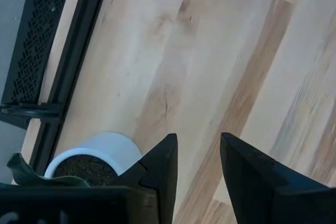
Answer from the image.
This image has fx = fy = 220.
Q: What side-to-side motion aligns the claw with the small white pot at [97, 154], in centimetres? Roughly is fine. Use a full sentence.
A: The off-center distance of the small white pot at [97, 154] from the gripper centerline is 10 cm to the left.
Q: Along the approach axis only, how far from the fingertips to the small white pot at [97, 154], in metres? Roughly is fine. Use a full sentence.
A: Projected onto the approach axis, the distance from the fingertips to the small white pot at [97, 154] comes to 0.11 m.
